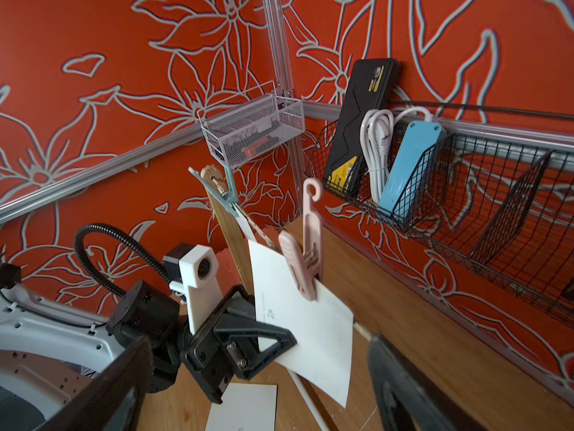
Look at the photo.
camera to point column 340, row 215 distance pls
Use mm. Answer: Approximately 841 millimeters.
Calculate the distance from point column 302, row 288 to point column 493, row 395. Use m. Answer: Approximately 0.529 meters.
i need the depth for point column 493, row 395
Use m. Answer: Approximately 0.480 meters.
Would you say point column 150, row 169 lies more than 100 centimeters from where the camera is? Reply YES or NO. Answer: NO.
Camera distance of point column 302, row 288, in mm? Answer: Approximately 176 millimeters.
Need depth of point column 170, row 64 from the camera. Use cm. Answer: Approximately 56.4 centimeters.
